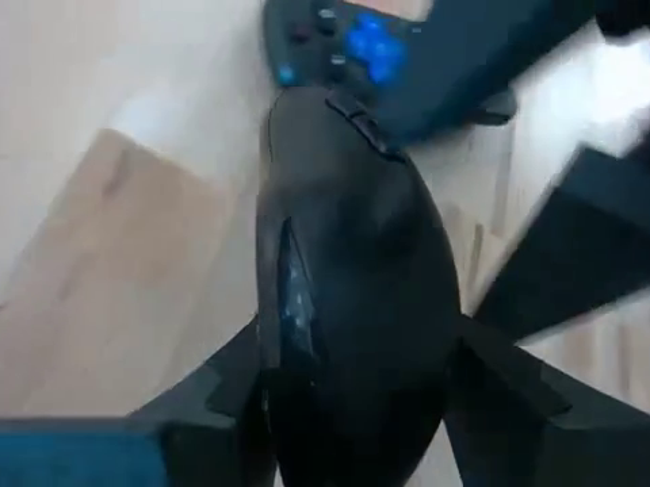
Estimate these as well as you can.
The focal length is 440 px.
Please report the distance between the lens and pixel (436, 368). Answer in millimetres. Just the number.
68
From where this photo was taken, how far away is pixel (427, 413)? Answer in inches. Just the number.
2.7
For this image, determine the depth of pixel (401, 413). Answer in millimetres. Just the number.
64
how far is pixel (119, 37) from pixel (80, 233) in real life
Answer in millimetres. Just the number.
60
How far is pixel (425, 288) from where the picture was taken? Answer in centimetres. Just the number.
6.8
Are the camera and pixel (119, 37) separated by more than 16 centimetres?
Nope.
